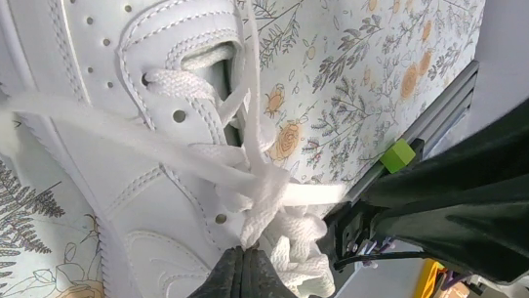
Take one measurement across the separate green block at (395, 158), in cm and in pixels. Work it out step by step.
Actual span ≈ 3.7 cm
Opposite edges: (386, 168), (408, 146)
Span in the image = √((408 - 386)² + (168 - 146)²) = 31 px
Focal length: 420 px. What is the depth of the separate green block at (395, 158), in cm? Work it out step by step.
Depth = focal length · actual span / span in the image = 420 · 3.7 / 31 = 50.1 cm
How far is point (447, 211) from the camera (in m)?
0.190
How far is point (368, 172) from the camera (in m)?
0.469
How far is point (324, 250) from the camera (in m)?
0.435
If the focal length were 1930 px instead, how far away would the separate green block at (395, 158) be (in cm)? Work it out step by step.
Depth = focal length · actual span / span in the image = 1930 · 3.7 / 31 = 230.4 cm
